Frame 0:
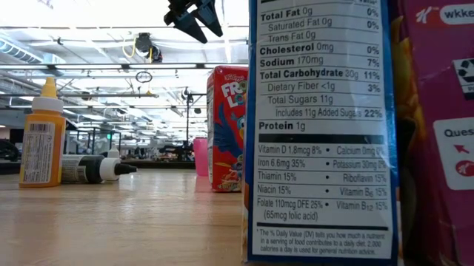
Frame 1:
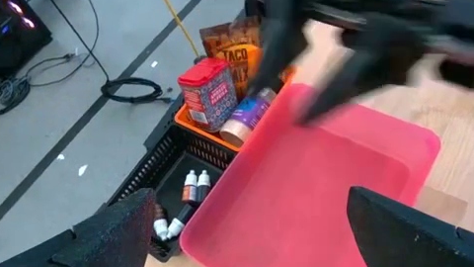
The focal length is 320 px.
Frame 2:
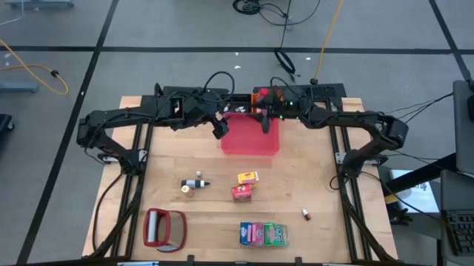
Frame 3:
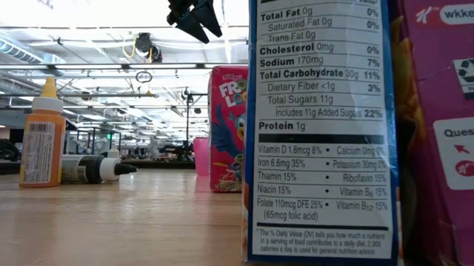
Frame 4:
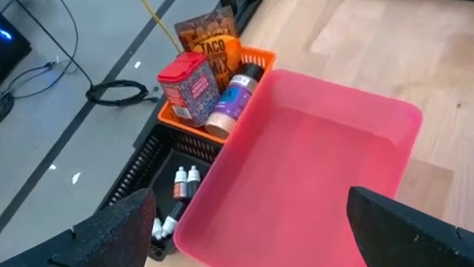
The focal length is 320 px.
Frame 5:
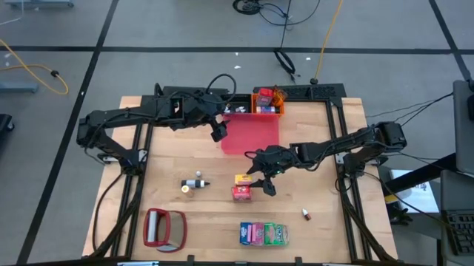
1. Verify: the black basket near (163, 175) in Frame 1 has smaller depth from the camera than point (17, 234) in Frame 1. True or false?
true
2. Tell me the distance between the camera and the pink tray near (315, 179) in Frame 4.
around 40.3 cm
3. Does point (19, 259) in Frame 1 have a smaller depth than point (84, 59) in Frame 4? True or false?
true
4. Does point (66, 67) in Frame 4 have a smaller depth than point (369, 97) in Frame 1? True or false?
false
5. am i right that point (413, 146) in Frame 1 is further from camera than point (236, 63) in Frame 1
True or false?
false
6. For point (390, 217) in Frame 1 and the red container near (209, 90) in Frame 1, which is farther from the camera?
the red container near (209, 90) in Frame 1
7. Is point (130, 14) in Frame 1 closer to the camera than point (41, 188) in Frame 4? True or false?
false
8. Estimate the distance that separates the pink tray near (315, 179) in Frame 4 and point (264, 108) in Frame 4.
around 11.6 cm
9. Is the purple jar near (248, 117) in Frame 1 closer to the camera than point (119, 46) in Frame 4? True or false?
true
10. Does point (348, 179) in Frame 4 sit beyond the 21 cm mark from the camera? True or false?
true
